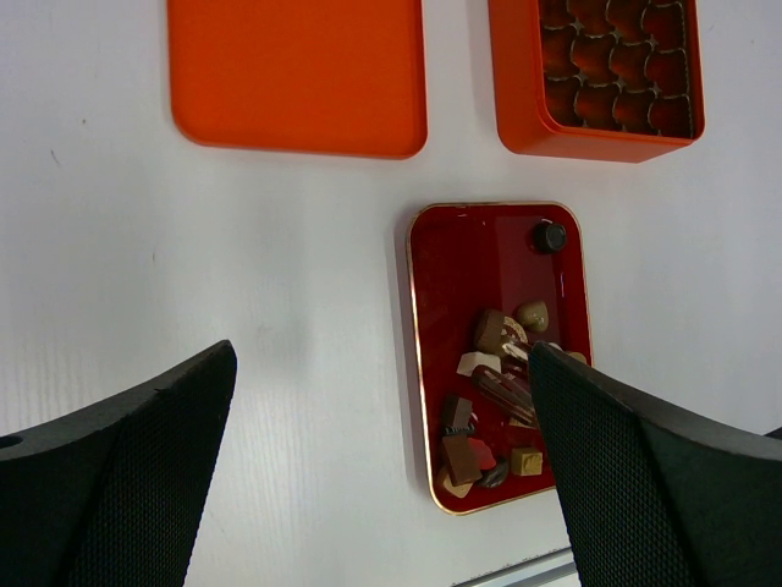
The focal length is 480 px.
- Forward gap along the gripper's axis between gripper tips and the tray seen at 315,76?
A) 0.029 m
B) 0.061 m
C) 0.128 m
D) 0.268 m
- D) 0.268 m
- The brown block seen at 526,459 closer than 0.6 m to the fingertips?
A) Yes
B) No
- A) Yes
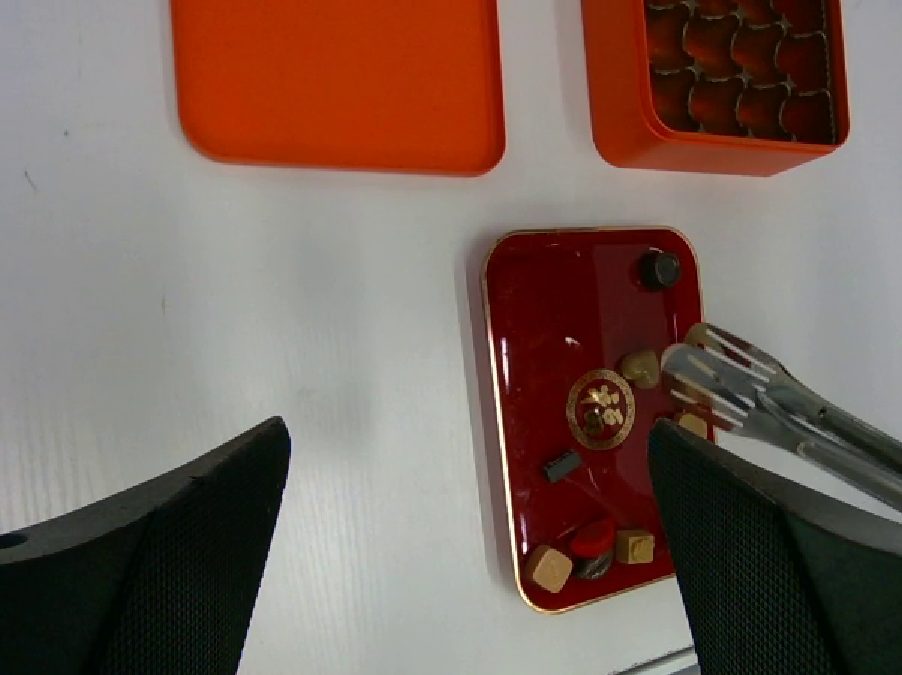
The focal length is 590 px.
- Forward gap along the gripper's axis between gripper tips and the tray seen at 571,310?
A) 0.112 m
B) 0.065 m
C) 0.037 m
D) 0.195 m
- D) 0.195 m
- The brown block seen at 634,542 closer than 0.12 m to the fingertips?
A) Yes
B) No
- B) No
